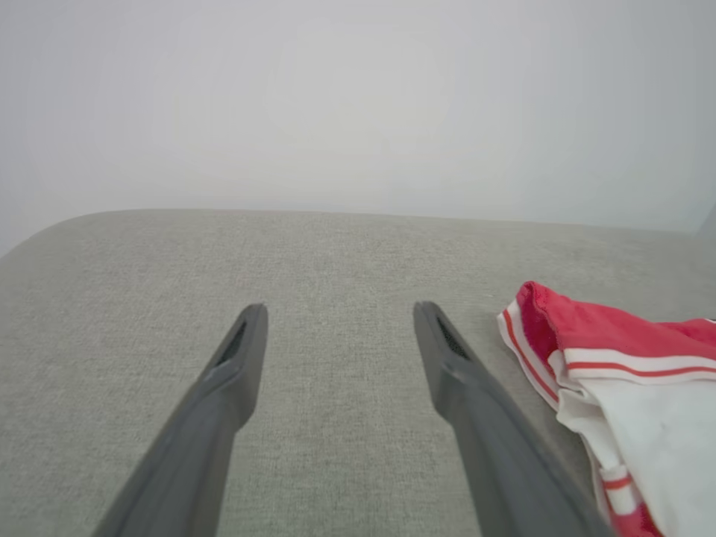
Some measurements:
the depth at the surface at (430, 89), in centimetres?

51 cm from the camera.

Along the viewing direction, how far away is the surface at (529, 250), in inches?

It's roughly 14 in from the lens.

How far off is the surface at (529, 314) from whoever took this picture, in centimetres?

It's about 23 cm away.

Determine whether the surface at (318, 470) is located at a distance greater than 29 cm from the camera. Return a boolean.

false

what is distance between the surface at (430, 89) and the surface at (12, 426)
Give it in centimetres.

Close to 55 cm.

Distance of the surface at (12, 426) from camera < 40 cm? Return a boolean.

true

